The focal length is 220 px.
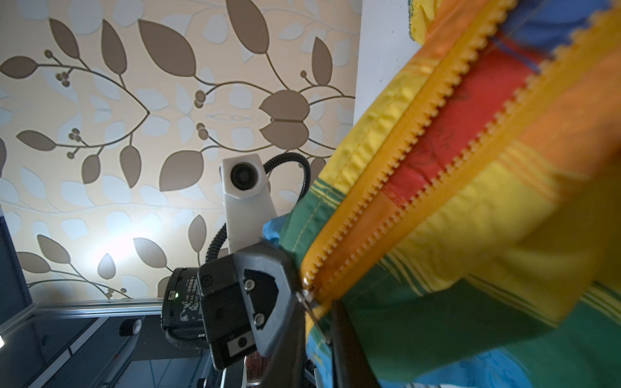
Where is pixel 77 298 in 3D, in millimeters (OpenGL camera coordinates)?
(-744, -318, -672)

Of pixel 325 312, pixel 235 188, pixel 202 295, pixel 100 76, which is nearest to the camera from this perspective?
pixel 325 312

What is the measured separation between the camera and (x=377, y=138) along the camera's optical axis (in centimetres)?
8.7

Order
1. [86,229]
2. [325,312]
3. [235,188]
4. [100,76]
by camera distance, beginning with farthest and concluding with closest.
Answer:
1. [86,229]
2. [100,76]
3. [235,188]
4. [325,312]

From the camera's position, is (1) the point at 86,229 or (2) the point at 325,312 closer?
(2) the point at 325,312

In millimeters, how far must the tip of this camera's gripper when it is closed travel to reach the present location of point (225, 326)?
109

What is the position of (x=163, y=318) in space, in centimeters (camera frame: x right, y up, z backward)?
(-15.4, -12.1, -21.6)

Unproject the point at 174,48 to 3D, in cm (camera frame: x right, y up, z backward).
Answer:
(-36.1, 33.0, -54.5)

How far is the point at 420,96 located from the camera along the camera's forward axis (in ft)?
0.24

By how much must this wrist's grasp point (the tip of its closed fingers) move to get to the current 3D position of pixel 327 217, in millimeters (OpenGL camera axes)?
(5, 38, -6)

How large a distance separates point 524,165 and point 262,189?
0.18 meters

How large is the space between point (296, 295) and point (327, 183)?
5.2 cm

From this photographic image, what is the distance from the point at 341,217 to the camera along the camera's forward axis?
97 mm

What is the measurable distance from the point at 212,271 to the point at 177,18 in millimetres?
638

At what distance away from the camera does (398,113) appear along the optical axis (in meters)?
0.08

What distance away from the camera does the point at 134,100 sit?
56.2 centimetres

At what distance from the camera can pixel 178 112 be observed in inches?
22.81

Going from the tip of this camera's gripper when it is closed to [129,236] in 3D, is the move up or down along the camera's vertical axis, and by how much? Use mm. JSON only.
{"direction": "down", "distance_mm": 82}

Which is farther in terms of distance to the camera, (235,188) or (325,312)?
(235,188)

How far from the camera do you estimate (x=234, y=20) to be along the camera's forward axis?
0.55 meters

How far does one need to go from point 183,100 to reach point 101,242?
1.531ft

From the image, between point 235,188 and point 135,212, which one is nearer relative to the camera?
point 235,188

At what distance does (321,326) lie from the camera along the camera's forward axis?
0.282 ft

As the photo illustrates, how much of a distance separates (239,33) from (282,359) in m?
0.67

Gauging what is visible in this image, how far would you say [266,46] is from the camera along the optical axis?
56.7cm

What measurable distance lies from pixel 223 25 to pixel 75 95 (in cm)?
40.8

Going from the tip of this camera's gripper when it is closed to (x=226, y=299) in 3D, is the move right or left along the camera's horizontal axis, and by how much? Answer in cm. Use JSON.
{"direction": "left", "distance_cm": 7.0}
